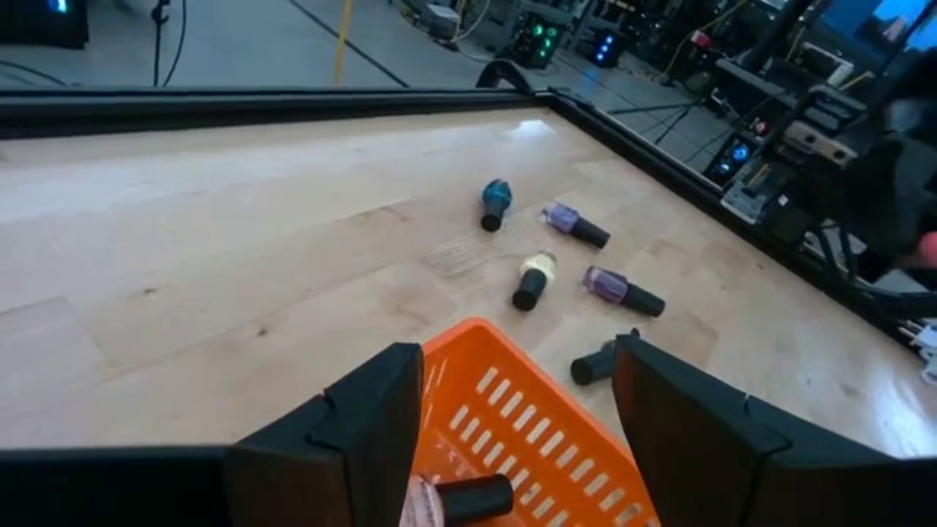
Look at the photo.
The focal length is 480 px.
Seen from the hand camera, aiming at the basket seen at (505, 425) calls for a shift down.
Moving straight along its axis, the tool tip reaches the level of the basket after 6.5 centimetres.
